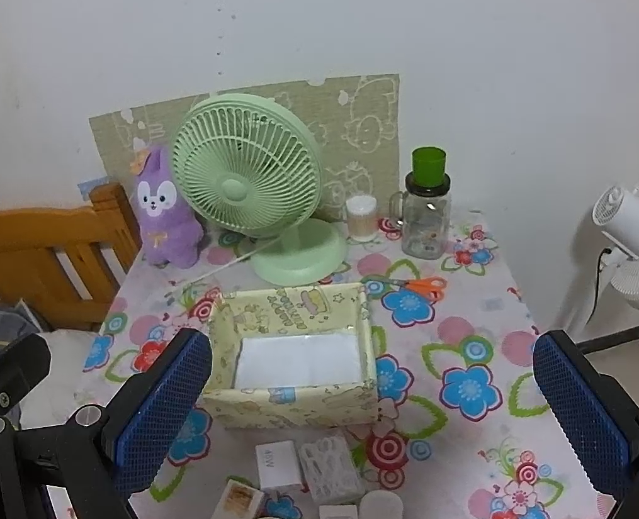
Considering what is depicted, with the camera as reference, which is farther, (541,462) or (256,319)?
(256,319)

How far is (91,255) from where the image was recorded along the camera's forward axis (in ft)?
2.663

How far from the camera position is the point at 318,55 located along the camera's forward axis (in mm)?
569

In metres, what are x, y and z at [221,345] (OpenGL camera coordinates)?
(-0.126, -0.110, -0.475)

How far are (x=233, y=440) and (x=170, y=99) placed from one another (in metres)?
0.556

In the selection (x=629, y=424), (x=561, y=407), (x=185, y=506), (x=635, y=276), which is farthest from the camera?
(x=635, y=276)

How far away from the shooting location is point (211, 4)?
20.07 inches

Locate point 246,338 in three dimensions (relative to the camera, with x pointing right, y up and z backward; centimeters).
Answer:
(-10.7, -11.5, -54.8)

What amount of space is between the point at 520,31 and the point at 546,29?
55mm

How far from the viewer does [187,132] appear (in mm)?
452

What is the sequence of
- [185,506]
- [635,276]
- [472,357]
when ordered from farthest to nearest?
1. [635,276]
2. [472,357]
3. [185,506]

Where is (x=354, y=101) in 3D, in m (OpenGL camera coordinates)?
(0.056, 0.268, -0.620)

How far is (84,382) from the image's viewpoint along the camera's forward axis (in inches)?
20.55

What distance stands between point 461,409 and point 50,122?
89.4cm

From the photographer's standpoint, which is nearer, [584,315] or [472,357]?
[472,357]

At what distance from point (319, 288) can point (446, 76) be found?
41.7cm

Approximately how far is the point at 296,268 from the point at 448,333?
10.54 inches

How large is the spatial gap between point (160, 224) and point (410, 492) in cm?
57.9

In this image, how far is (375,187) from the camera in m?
0.728

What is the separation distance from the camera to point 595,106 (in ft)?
1.911

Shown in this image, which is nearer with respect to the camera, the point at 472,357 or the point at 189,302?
the point at 472,357

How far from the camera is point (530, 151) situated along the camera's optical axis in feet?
2.173

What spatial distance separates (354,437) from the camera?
16.91 inches
